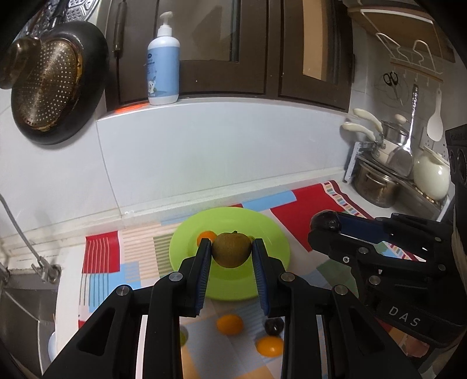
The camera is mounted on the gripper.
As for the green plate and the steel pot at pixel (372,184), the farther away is the steel pot.
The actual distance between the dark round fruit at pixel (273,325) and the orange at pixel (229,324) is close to 6 cm.
